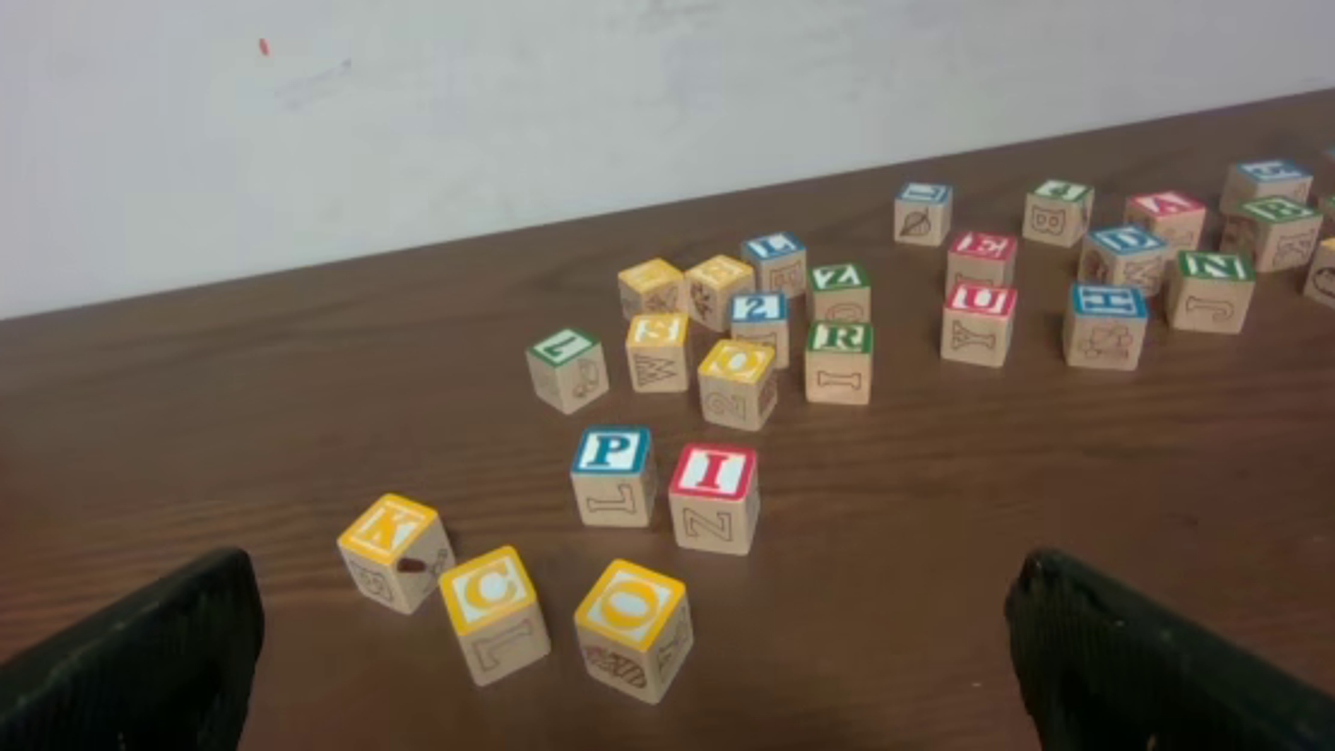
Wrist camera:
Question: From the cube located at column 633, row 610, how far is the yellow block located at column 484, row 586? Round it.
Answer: About 2in

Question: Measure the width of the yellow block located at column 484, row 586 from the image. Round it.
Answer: About 1in

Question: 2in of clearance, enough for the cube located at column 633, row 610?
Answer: Yes

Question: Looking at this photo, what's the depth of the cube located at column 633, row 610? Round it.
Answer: About 10in

